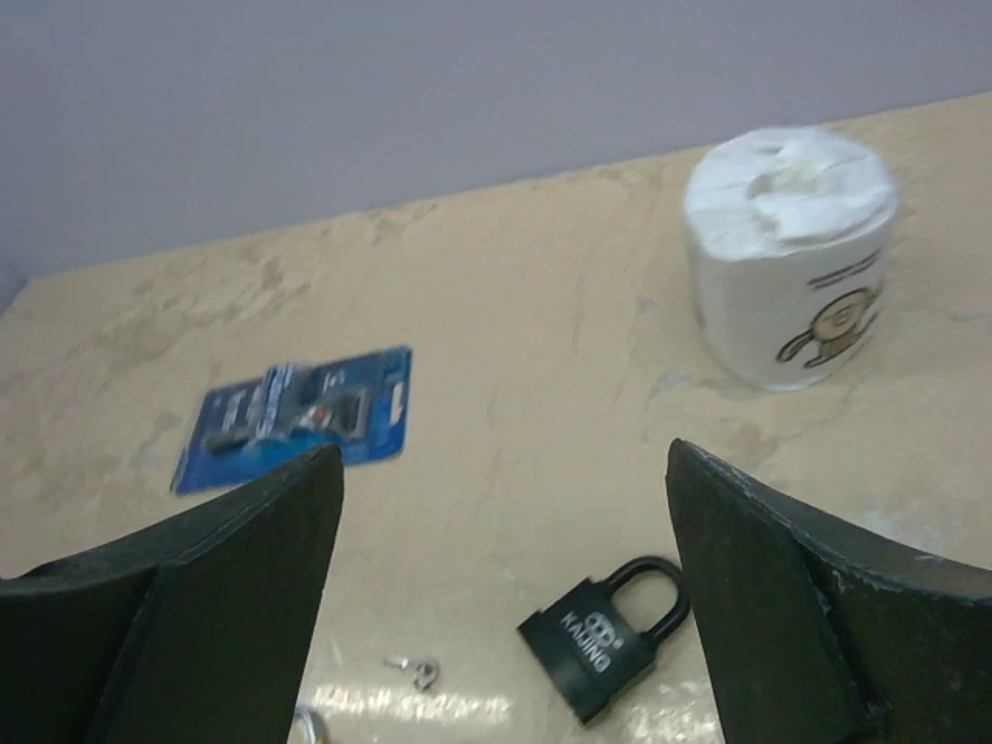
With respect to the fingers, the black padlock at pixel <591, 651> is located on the right.
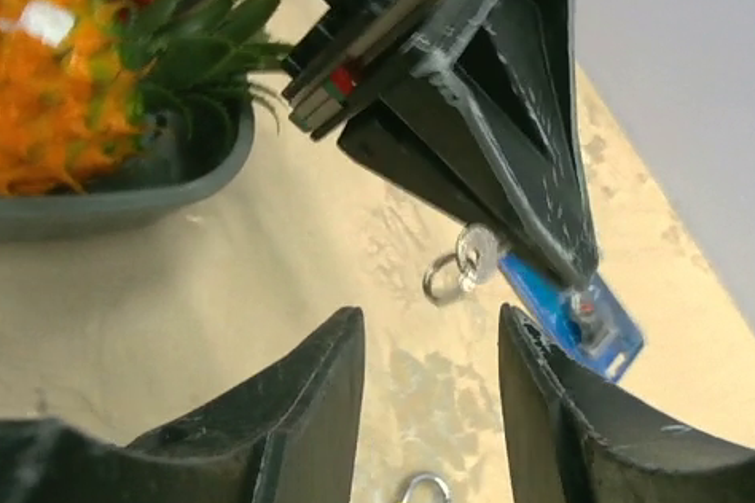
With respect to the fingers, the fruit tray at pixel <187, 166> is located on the left.
